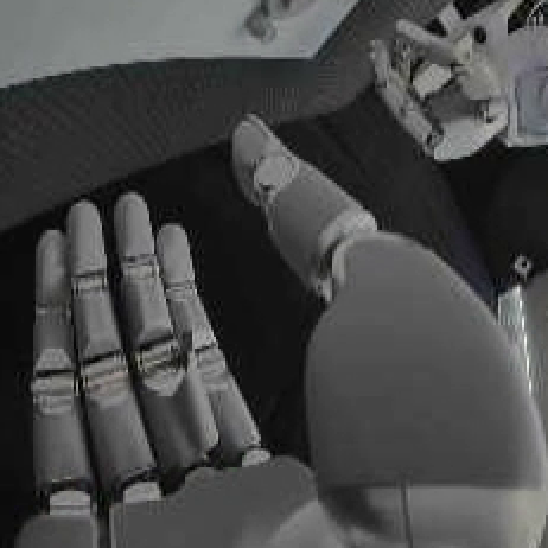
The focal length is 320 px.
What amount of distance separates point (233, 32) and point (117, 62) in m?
0.098

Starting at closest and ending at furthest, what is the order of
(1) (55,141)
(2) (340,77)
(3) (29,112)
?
(3) (29,112)
(1) (55,141)
(2) (340,77)

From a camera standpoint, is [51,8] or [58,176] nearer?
[51,8]

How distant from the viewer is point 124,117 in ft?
0.727

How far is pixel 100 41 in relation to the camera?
147mm

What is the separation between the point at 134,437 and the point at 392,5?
19.75 inches

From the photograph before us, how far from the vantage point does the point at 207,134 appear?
13.97 inches

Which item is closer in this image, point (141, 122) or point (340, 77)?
point (141, 122)

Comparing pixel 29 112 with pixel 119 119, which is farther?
pixel 119 119

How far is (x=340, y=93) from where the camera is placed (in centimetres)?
60.8

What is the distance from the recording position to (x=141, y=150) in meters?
0.279

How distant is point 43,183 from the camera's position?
206mm

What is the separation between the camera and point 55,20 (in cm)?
11.5

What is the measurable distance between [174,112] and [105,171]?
3.01 inches

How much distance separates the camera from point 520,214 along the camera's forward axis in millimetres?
2466

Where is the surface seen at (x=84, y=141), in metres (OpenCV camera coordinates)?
(-0.142, -0.080, 0.206)

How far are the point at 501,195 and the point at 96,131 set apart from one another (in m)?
3.290

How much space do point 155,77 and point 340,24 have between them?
247 mm

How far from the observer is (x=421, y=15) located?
0.484m

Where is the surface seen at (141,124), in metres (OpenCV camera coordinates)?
(-0.113, -0.102, 0.246)

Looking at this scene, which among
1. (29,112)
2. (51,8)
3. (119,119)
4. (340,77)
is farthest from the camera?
(340,77)

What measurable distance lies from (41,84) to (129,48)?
0.186 feet

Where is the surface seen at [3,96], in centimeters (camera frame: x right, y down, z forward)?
(-14.4, -7.7, 12.4)
